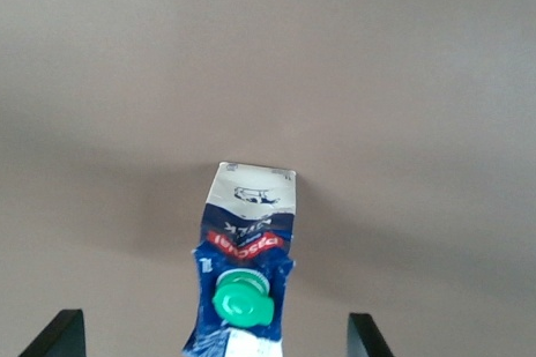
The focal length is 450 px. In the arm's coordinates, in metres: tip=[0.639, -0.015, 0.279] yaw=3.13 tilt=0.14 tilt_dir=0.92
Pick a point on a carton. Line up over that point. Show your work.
Carton: at (244, 230)
Spot straight below the gripper: (260, 157)
Error right in the image ≈ -0.003 m
Error up in the image ≈ -0.019 m
Image right, in the arm's axes = (cos(yaw), sin(yaw)) = (cos(3.13), sin(3.13)) = (-1.000, 0.012)
Image up, in the arm's axes = (-sin(yaw), cos(yaw)) = (-0.012, -1.000)
Move = error right * image right + error up * image up = -0.003 * (-1.000, 0.012) + (-0.019) * (-0.012, -1.000) = (0.003, 0.019) m
New position = tip + move = (0.639, -0.015) + (0.003, 0.019) = (0.642, 0.004) m
Distance to move = sqrt(0.003^2 + 0.019^2) = 0.019 m
Lined up before moving (within 0.02 m)? 0.019 < 0.02, so yes
